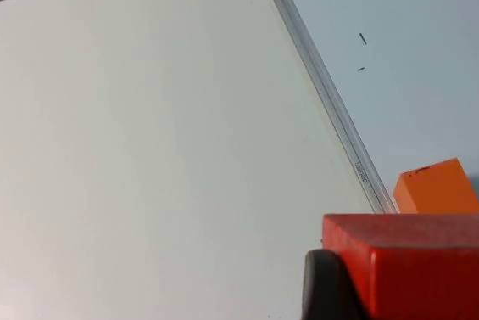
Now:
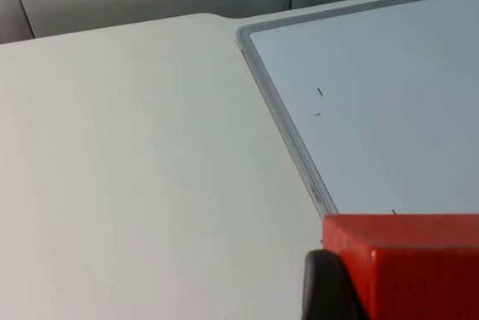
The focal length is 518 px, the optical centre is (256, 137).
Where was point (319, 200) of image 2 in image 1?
[364, 179]
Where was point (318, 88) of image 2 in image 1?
[360, 34]
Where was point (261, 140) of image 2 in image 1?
[296, 105]
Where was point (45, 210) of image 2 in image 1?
[71, 203]
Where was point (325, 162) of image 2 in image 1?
[370, 130]
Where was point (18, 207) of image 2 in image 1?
[43, 201]
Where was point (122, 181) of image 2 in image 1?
[148, 164]
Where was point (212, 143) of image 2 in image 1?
[241, 113]
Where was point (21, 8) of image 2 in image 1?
out of view
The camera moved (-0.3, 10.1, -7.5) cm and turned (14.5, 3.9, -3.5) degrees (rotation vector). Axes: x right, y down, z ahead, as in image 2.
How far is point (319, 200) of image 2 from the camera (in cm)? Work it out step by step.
Match in image 1: (364, 179)
Lens distortion: small
Corrected for the turn = (364, 179) rotated by (-14.5, -3.9, 3.5) degrees = (325, 321)
Disparity in y = 321 - 200 = 121 px
Pixels from centre = 321 - 137 = 184 px
Depth = (focal length × move down - pixels from centre × move ahead) / disparity = (518 × 10.1 - 184 × (-7.5)) / 121 = (5231.8 - (-1380)) / 121 = 6611.8 / 121 = 54.6 cm
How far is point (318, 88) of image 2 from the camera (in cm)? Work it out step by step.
Match in image 1: (360, 34)
Lens distortion: small
Corrected for the turn = (360, 34) rotated by (-14.5, -3.9, 3.5) degrees = (324, 172)
Disparity in y = 172 - 88 = 84 px
Pixels from centre = 172 - 137 = 35 px
Depth = (focal length × move down - pixels from centre × move ahead) / disparity = (518 × 10.1 - 35 × (-7.5)) / 84 = (5231.8 - (-262.5)) / 84 = 5494.3 / 84 = 65.4 cm
